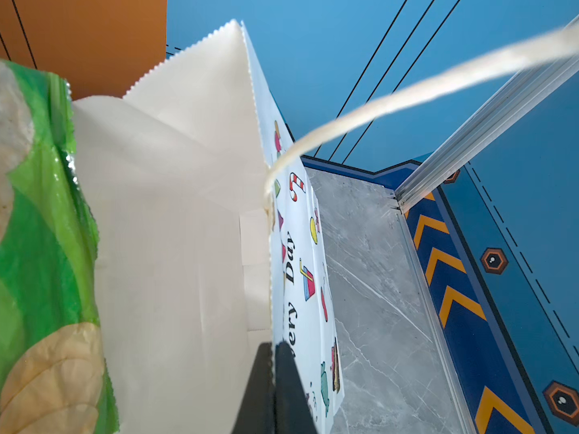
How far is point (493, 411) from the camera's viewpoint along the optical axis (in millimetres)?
489

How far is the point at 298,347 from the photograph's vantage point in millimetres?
118

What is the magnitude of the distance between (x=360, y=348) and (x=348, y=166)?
0.367m

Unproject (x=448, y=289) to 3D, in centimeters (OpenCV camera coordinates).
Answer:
(32.5, 13.9, 59.3)

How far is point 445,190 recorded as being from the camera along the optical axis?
2.070 feet

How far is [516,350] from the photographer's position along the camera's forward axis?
47.0 centimetres

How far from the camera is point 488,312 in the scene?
0.517m

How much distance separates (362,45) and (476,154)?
0.329 meters

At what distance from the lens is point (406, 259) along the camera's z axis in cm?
58.8

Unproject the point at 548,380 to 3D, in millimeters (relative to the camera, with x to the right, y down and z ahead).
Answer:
(371, 219, 430)

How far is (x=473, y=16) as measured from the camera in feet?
1.332

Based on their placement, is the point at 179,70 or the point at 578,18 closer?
the point at 179,70

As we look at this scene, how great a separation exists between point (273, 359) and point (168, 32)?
0.468 m

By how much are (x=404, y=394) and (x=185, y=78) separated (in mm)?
501

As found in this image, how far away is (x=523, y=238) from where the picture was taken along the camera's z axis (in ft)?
1.575

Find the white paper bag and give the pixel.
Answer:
(180,218)

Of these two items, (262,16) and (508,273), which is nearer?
(262,16)
